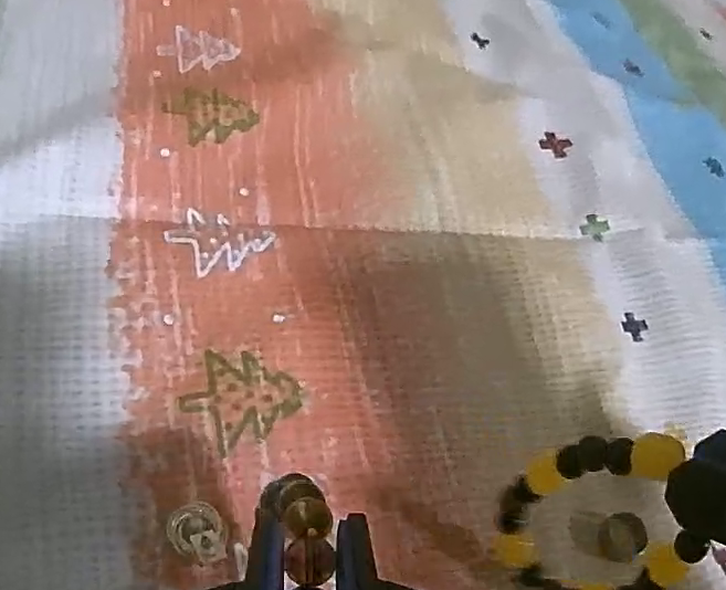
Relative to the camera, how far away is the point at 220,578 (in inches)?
7.41

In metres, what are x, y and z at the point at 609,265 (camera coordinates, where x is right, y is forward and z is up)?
(0.124, 0.326, 0.017)

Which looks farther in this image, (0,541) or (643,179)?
(643,179)

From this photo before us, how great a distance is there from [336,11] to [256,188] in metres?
0.17

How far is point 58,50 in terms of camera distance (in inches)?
11.72

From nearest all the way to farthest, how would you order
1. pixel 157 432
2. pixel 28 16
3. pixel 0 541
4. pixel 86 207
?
1. pixel 0 541
2. pixel 157 432
3. pixel 86 207
4. pixel 28 16

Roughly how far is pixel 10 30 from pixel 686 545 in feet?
1.18

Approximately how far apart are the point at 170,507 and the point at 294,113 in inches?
7.69

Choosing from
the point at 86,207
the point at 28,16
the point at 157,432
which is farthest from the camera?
the point at 28,16

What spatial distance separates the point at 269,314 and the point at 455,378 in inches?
2.97

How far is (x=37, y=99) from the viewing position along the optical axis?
27.4cm

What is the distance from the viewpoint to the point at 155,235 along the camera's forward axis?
0.826ft

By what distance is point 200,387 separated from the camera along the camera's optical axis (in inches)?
8.82

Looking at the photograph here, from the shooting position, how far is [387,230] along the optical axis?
0.957 ft

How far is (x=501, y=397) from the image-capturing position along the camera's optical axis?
0.859ft

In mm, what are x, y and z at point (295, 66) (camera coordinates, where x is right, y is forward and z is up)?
(-33, 338, 119)

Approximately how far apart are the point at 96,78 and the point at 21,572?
8.86 inches

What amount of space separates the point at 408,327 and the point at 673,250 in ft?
0.59

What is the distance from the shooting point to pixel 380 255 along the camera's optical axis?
0.28m

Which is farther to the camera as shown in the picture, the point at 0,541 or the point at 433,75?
the point at 433,75

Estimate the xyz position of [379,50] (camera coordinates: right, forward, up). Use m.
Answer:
(0.011, 0.375, 0.141)

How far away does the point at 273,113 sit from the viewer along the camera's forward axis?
1.017ft

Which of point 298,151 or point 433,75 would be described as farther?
point 433,75
